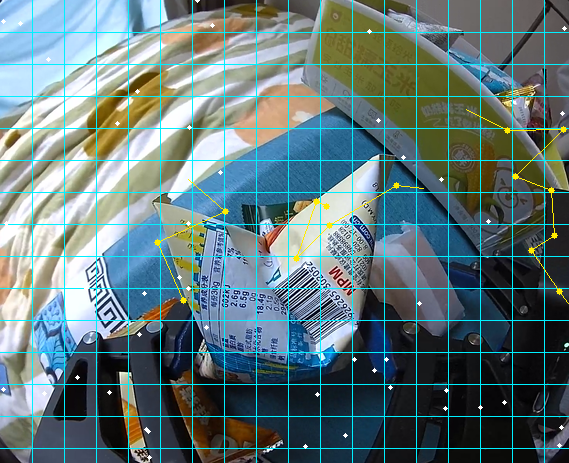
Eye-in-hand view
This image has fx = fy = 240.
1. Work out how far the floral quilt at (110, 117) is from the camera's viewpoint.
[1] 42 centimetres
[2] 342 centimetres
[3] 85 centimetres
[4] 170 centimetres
1
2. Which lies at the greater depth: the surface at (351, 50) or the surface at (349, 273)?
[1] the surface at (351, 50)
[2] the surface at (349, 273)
1
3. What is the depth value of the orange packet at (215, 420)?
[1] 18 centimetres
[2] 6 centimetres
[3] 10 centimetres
3
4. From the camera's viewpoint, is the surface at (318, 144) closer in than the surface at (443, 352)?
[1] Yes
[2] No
2
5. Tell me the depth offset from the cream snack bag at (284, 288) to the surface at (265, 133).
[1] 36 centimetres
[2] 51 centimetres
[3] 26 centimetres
1
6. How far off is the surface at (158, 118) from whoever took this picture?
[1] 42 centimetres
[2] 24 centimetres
1
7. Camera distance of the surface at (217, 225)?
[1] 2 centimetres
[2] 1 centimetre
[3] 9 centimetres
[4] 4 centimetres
3
